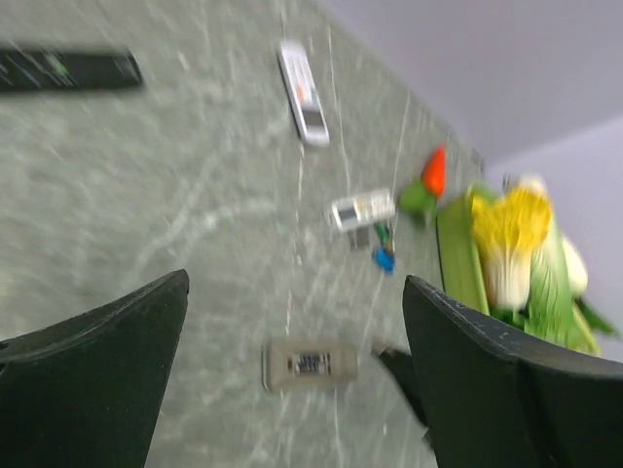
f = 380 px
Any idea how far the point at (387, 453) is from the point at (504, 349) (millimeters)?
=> 474
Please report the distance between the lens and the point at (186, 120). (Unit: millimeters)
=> 400
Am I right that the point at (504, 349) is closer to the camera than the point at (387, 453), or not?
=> Yes
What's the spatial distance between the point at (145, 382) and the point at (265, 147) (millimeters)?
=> 391
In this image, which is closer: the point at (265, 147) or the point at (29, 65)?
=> point at (29, 65)
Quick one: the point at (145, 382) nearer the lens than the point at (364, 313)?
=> Yes
